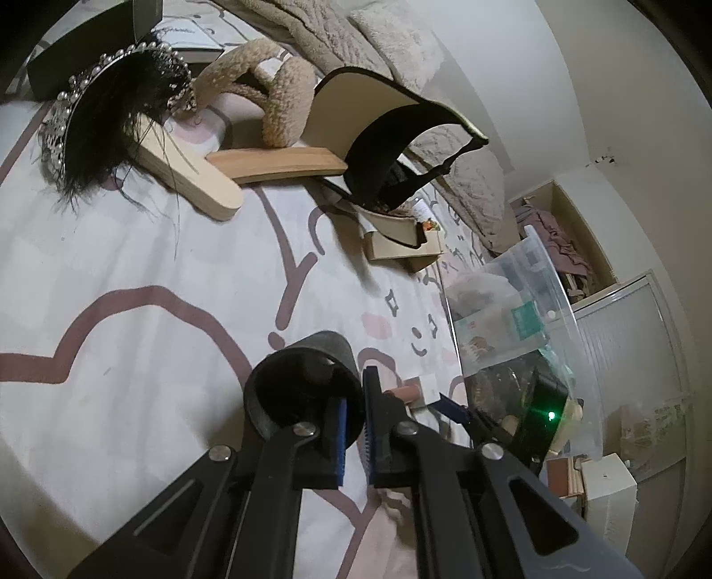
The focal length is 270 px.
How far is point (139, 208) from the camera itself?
122mm

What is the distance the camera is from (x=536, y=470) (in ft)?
0.45

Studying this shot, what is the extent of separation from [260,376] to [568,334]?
36.1cm

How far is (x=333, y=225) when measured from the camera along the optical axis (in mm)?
291

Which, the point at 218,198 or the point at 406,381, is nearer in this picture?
the point at 218,198

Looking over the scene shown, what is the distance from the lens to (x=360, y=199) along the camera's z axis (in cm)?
28.5

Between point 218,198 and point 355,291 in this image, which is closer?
point 218,198

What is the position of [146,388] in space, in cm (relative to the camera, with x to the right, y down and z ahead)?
(-9.6, 3.9, 9.6)

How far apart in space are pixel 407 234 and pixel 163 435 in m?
0.25

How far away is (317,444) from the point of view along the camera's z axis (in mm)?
75

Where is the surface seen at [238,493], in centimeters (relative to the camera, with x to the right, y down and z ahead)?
(-3.2, 5.2, 5.8)

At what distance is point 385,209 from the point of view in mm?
292

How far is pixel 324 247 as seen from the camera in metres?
0.26

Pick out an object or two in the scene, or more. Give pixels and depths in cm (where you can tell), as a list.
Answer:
- clear plastic container [525, 321]
- black foam tube [307, 388]: 10.5 cm
- fluffy beige slipper [267, 103]: 18.3 cm

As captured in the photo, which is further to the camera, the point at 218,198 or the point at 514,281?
the point at 514,281

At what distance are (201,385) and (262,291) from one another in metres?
0.08

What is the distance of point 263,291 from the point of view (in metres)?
0.18

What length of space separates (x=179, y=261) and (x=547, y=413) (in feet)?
0.85
